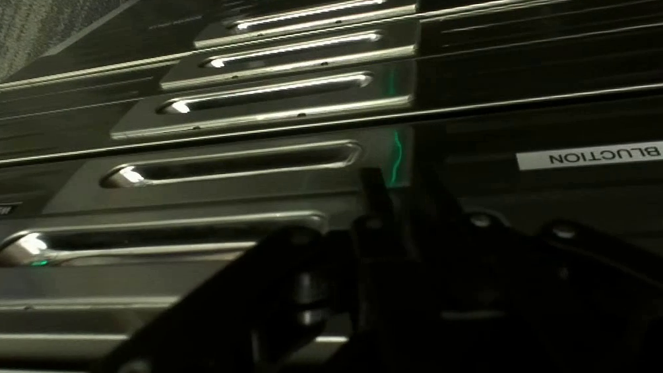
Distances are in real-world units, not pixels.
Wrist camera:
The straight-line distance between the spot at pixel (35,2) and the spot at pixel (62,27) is 6.2 cm.
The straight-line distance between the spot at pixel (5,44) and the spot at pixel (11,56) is 2.6 cm.
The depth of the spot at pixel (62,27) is 100.8 cm.
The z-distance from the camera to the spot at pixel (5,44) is 103.9 cm.
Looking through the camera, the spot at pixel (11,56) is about 105.4 cm away.
